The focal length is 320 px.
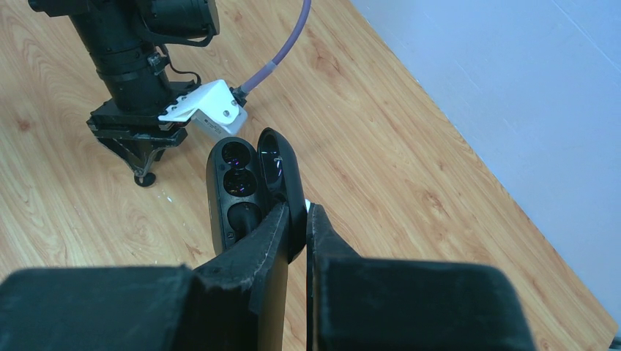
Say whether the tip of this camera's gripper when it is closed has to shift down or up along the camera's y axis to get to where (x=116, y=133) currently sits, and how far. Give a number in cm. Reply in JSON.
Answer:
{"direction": "up", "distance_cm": 6.0}

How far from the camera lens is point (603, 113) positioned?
0.413 metres

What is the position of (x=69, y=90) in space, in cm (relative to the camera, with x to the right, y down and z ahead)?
(-32.2, -11.3, 42.1)

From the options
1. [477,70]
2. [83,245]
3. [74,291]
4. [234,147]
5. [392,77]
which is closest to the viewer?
[74,291]

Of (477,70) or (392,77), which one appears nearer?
(477,70)

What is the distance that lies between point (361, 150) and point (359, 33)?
0.258 meters

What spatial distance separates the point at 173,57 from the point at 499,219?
0.607m

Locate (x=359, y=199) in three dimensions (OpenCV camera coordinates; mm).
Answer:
(81, 40, 485)

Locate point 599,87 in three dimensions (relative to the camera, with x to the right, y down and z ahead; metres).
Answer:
(0.378, -0.112, 0.403)

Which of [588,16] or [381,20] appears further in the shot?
[381,20]

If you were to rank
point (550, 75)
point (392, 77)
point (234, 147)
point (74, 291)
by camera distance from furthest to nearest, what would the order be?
point (392, 77), point (550, 75), point (234, 147), point (74, 291)

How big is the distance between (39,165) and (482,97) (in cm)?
65.1

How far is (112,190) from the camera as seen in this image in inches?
15.41

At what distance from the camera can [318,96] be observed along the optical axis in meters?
0.533

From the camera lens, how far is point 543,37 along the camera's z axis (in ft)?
1.387

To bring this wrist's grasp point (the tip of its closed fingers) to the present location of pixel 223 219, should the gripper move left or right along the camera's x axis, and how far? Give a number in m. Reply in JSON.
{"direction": "left", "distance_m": 0.031}

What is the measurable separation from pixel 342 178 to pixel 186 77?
0.284 m

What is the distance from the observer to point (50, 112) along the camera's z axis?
1.324 ft

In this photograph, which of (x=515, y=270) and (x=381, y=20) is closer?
(x=515, y=270)

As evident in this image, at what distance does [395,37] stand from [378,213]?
352 millimetres

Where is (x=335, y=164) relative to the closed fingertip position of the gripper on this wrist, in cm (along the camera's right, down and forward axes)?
(4.9, -3.2, 34.5)

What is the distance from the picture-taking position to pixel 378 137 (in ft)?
1.761

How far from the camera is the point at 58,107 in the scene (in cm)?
40.9

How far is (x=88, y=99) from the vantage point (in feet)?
1.389

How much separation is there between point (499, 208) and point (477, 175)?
0.069 m

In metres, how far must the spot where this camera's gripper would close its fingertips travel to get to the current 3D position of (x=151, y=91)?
0.235

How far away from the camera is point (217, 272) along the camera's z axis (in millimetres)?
71
